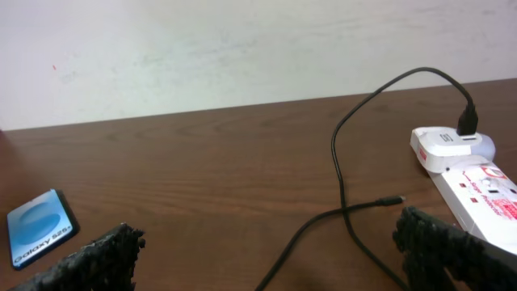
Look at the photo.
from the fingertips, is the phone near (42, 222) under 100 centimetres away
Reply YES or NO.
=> YES
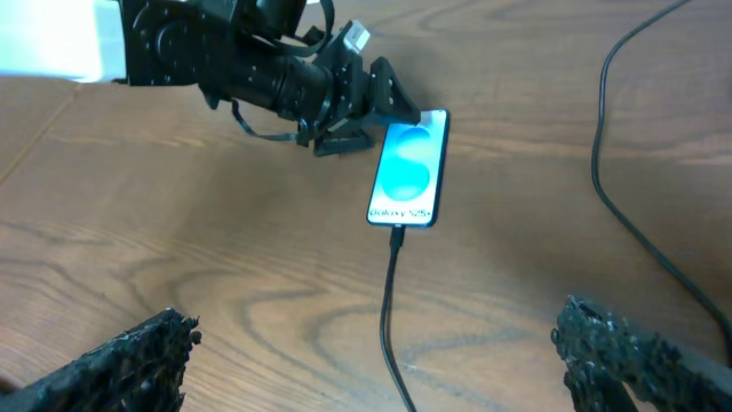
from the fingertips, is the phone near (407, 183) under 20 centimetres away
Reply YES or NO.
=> NO
